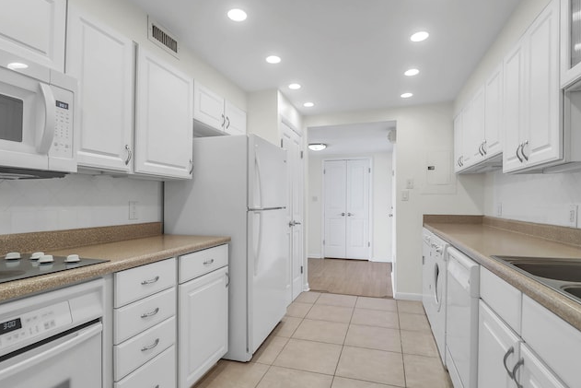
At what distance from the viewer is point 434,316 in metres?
2.58

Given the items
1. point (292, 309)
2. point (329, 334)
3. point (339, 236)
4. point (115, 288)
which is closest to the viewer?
point (115, 288)

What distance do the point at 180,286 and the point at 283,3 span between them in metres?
1.83

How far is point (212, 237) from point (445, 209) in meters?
2.84

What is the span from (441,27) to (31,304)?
2.73 meters

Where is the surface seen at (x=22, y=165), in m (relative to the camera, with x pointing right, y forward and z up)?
(-1.03, 1.16, 0.11)

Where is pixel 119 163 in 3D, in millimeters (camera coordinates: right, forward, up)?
(-967, 1717, 171)

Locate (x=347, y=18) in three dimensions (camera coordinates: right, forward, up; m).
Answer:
(0.39, 2.08, 1.19)

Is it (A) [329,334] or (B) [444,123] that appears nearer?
(A) [329,334]

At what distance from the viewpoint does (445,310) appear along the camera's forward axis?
211 cm

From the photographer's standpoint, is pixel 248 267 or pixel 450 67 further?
pixel 450 67

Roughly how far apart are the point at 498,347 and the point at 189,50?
275 centimetres

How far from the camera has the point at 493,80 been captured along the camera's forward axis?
7.44 ft

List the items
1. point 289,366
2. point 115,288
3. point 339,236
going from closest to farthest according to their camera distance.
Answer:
point 115,288 → point 289,366 → point 339,236

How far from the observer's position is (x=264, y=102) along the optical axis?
11.0 feet

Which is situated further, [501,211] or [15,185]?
[501,211]

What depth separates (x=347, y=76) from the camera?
3038 millimetres

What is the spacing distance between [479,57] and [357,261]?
4.58 meters

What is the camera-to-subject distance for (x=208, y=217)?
234 centimetres

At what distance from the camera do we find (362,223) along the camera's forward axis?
651cm

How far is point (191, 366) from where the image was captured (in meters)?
1.79

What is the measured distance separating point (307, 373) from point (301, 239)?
2.04 meters

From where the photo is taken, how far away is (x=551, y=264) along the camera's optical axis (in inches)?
51.6
